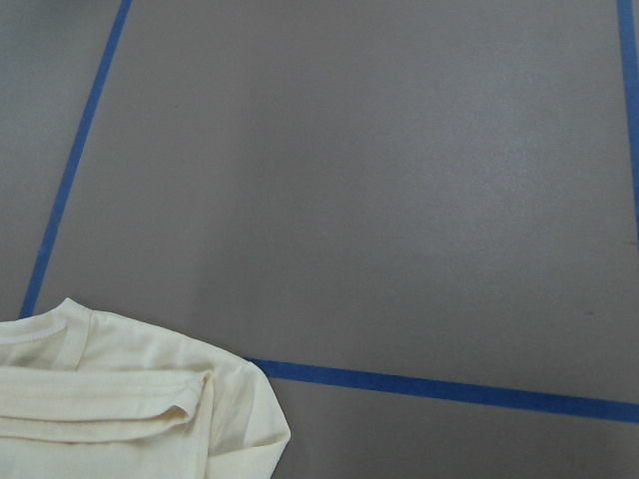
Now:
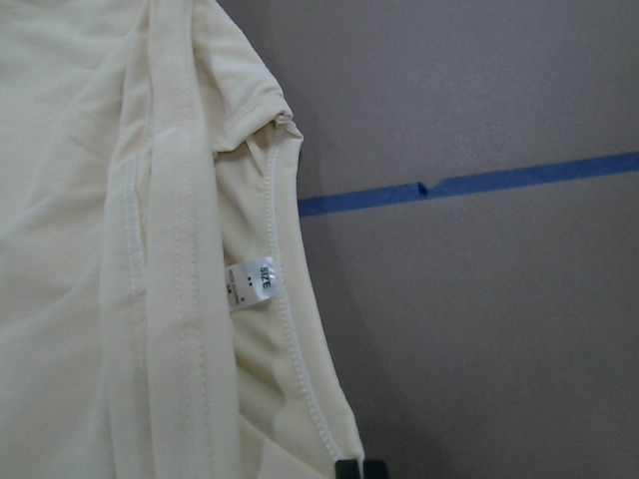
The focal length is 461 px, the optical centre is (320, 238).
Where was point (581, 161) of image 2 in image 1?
[310, 366]
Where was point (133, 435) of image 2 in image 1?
out of view
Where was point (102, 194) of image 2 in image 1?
out of view
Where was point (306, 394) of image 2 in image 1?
out of view
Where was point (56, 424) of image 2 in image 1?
out of view
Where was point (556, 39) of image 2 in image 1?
[341, 247]
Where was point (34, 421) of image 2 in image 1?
out of view
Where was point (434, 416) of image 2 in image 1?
out of view
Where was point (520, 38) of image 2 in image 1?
[315, 238]
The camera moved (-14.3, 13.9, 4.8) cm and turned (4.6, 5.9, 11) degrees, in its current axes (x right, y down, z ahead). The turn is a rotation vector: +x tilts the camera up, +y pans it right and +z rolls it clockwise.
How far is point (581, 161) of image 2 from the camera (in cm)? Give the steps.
In image 1: (310, 366)
Lens distortion: small
With the camera's turn undone = (310, 366) rotated by (-4.6, -5.9, -11) degrees = (291, 412)
Shift in x = 291 − 581 = -290 px
Pixels from centre = 291 − 320 = -29 px
Depth = (focal length × move right − pixels from centre × move ahead) ÷ shift = (461 × (-14.3) − (-29) × 4.8) ÷ (-290) = (-6592.3 − (-139.2)) ÷ (-290) = -6453.1 ÷ (-290) = 22.3 cm
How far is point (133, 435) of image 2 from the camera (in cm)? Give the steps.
In image 1: out of view, so can't triangulate
Depth ≈ 17.8 cm
